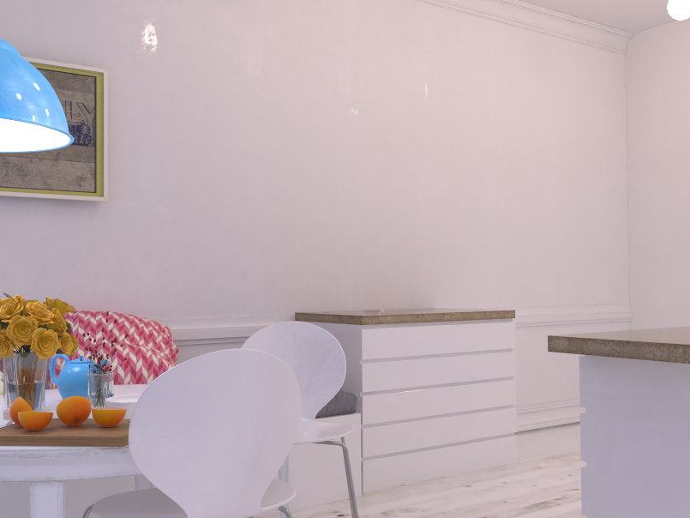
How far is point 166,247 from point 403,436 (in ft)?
4.98

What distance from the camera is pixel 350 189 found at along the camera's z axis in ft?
14.7

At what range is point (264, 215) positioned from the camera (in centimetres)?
416

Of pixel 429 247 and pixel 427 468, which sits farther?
pixel 429 247

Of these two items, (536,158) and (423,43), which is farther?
(536,158)

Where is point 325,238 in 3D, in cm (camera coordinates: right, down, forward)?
(-11, -12, 437)

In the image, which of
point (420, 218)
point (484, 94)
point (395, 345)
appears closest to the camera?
point (395, 345)

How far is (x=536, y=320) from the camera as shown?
5.25 m

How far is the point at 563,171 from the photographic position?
550 cm

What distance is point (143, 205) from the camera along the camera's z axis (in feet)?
12.5

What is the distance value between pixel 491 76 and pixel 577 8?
2.85ft

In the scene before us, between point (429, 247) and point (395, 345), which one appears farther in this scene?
point (429, 247)

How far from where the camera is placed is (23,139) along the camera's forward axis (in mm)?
2383

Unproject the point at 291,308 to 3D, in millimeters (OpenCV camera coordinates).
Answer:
(-299, 274, 4231)

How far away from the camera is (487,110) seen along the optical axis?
5.10m

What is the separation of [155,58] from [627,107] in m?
3.77

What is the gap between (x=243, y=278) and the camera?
4.08m

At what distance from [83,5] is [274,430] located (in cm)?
267

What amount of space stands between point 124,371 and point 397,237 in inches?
78.3

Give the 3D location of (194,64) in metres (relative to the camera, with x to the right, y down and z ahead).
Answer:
(-0.78, -1.00, 3.97)

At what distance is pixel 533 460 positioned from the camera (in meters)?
4.22

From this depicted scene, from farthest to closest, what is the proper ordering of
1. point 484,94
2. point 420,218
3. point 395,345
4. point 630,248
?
point 630,248
point 484,94
point 420,218
point 395,345

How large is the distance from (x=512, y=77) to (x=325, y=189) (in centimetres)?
175
